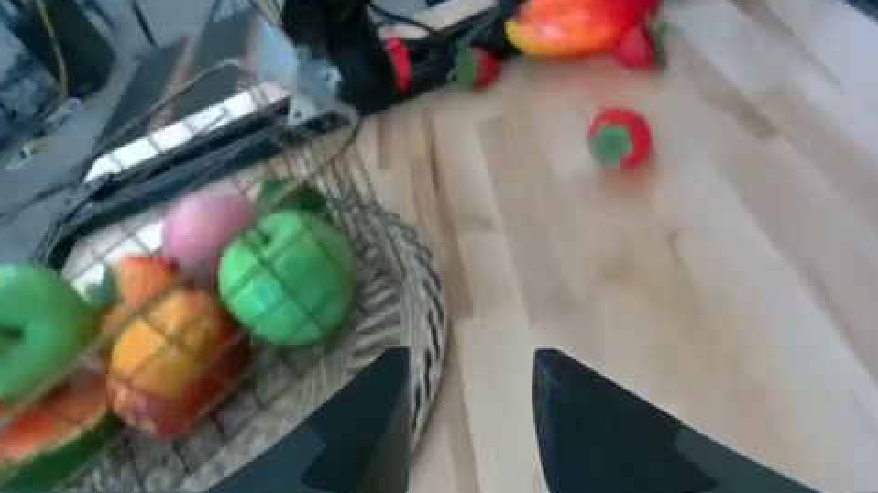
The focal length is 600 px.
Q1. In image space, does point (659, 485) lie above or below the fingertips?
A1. In the image, point (659, 485) is below the fingertips.

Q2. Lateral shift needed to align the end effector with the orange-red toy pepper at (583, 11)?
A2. For the orange-red toy pepper at (583, 11): 0.116 m to the right.

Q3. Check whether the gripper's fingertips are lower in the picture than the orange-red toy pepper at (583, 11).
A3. Yes.

